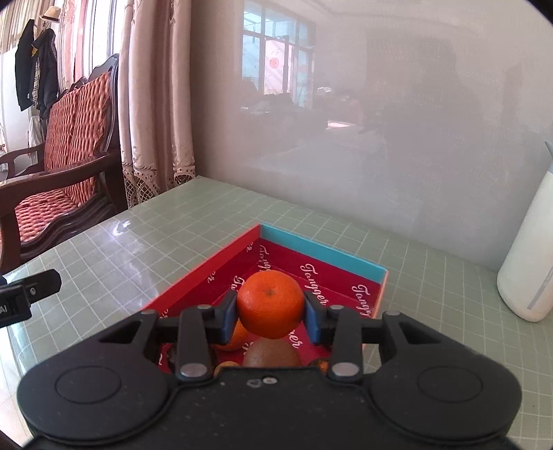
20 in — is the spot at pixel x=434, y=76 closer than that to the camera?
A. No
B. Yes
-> B
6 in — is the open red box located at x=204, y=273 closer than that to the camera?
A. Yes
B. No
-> B
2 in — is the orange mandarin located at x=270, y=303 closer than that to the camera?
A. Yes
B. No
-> B
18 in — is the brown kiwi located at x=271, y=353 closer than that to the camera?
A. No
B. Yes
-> B
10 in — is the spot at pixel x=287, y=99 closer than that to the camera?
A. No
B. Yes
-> A
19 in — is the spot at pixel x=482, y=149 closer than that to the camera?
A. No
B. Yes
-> B
